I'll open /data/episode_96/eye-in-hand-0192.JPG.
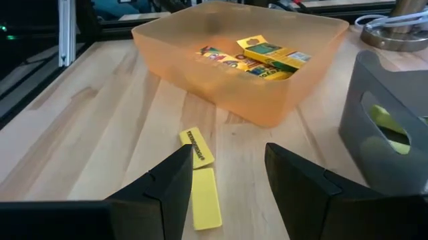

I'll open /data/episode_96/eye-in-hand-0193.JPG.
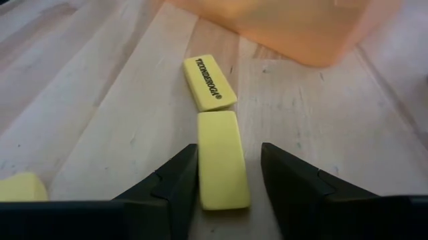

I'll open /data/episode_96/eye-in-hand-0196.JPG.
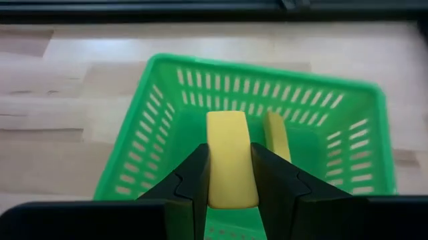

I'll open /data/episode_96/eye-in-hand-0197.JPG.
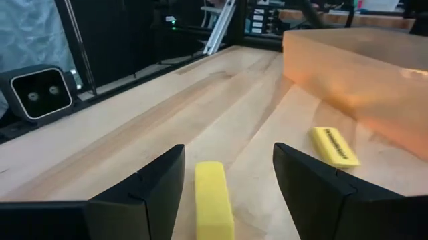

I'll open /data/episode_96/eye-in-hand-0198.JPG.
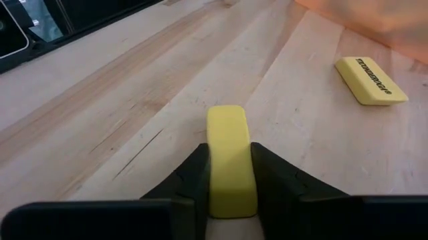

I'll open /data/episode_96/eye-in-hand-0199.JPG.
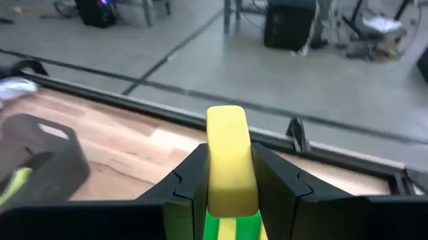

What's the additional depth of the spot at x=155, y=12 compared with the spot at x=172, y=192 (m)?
3.22 metres

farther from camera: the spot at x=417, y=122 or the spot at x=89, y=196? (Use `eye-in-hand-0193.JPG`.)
the spot at x=417, y=122

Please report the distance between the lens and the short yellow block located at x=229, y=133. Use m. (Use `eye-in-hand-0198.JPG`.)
0.11 metres

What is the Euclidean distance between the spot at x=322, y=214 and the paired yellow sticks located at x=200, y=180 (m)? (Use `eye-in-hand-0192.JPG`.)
0.13 metres

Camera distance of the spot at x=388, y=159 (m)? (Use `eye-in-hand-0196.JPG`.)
0.12 metres

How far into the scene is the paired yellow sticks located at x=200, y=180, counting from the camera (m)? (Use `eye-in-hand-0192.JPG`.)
0.19 metres

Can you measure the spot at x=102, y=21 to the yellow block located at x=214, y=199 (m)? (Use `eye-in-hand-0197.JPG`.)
2.44 metres

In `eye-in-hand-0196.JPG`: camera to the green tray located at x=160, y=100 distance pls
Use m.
0.17 metres

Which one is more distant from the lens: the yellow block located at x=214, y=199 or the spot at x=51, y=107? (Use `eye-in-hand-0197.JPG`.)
the spot at x=51, y=107

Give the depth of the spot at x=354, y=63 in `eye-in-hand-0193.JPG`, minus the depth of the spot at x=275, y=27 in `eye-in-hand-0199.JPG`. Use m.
-2.14 metres

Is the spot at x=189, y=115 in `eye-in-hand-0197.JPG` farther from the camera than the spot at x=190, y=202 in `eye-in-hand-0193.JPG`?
yes

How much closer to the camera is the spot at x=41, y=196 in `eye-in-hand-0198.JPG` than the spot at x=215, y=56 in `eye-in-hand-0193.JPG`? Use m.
0.07 metres

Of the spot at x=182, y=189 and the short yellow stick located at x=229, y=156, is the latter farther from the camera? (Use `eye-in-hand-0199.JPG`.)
yes

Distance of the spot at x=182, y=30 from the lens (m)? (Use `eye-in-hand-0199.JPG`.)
2.93 metres

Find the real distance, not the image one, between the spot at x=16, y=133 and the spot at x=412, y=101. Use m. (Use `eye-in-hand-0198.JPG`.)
0.25 metres

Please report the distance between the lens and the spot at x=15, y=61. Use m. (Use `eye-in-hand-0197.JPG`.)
1.57 metres

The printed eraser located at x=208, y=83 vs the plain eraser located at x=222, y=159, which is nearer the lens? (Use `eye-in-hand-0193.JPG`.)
the plain eraser

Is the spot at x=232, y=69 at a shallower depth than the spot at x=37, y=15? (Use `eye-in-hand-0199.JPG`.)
yes

